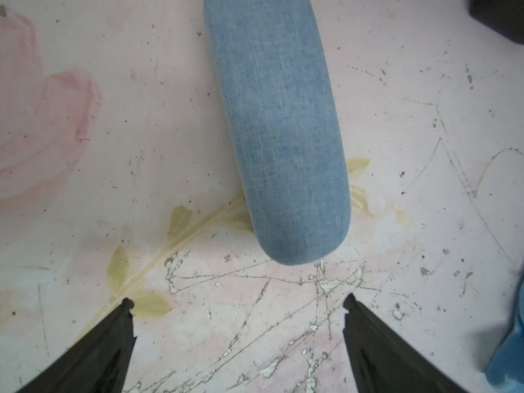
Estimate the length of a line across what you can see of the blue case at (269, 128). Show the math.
Real size: about 5.9 cm
Edge pixels: (231, 137), (336, 113)
Size in pixels = sqrt((336 - 231)^2 + (137 - 113)^2) = 108 px
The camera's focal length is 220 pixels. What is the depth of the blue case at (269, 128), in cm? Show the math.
Depth = focal length * real size / size in pixels = 220 * 5.9 / 108 = 12.0 cm
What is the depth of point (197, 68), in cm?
14.3
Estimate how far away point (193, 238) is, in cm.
14.4
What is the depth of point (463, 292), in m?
0.18
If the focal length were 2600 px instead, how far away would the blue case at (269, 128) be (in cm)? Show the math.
Depth = focal length * real size / size in pixels = 2600 * 5.9 / 108 = 142.0 cm
